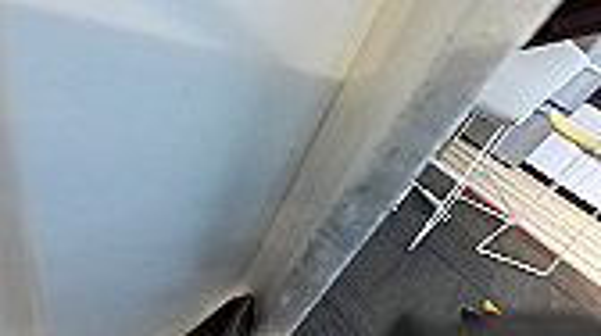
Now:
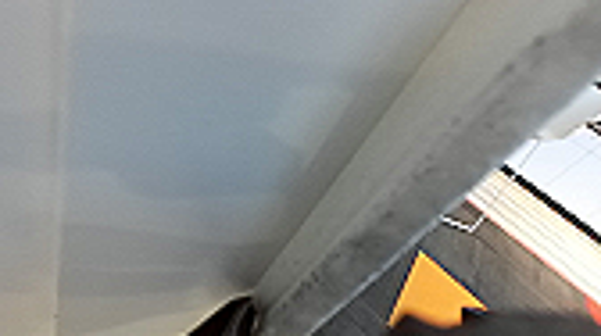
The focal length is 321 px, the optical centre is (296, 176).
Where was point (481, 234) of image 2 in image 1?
[563, 280]
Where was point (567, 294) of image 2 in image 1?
out of view
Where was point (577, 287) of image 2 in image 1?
out of view
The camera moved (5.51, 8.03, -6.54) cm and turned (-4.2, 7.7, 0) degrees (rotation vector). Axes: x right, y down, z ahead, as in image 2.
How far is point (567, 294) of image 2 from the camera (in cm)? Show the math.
In image 1: out of view, so can't triangulate
Depth ~ 232.7 cm
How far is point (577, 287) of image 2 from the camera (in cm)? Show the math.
In image 1: out of view, so can't triangulate
Depth ~ 240.2 cm
